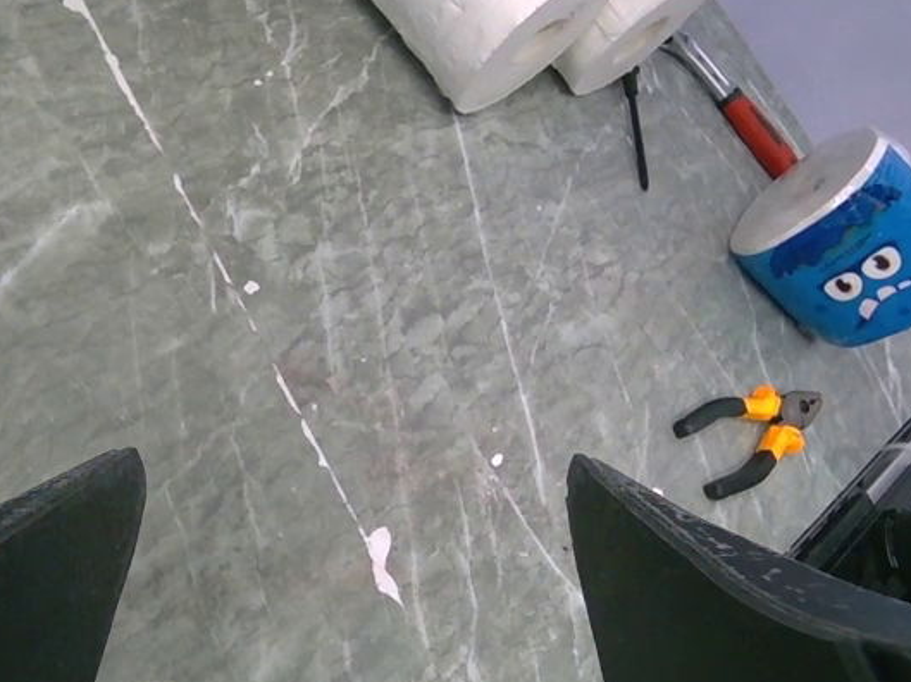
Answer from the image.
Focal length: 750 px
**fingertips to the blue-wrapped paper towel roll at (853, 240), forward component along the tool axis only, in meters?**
0.280 meters.

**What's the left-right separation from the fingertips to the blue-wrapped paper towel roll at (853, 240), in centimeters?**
Right: 29.6 centimeters.

